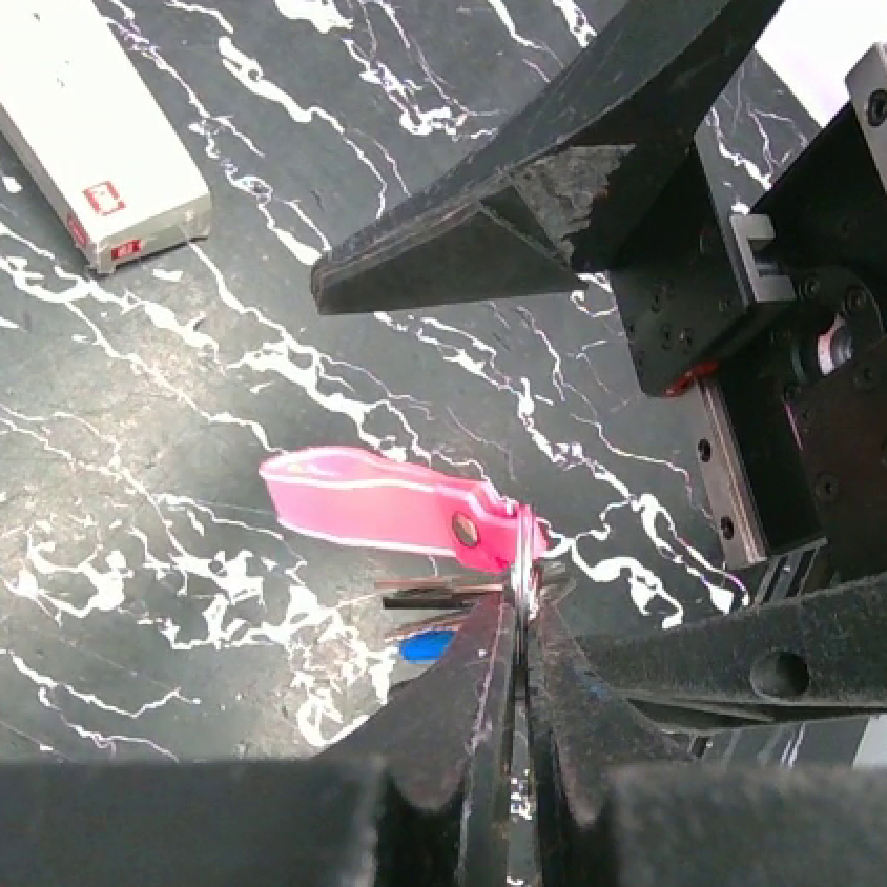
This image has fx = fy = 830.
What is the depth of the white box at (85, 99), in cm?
33.1
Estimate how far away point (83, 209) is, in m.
0.32
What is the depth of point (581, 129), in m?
0.16
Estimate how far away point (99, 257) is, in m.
0.34
